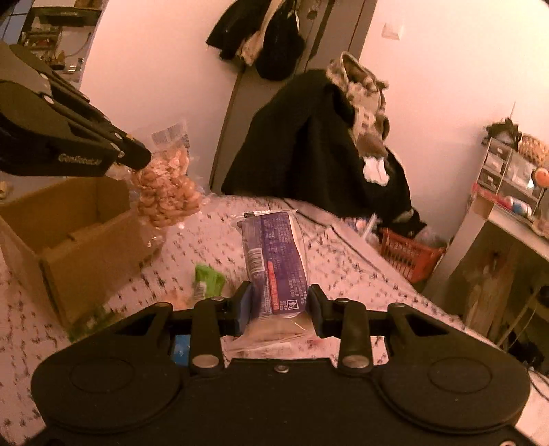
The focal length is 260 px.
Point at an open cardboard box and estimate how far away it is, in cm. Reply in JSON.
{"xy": [79, 240], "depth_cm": 18.3}
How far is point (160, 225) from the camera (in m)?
0.20
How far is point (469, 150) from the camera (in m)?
0.69
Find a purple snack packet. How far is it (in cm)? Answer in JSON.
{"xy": [274, 254], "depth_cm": 15.8}
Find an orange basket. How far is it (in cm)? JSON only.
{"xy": [408, 257], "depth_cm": 49.0}
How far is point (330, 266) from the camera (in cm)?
44.2
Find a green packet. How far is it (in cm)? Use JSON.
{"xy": [207, 281], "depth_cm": 30.9}
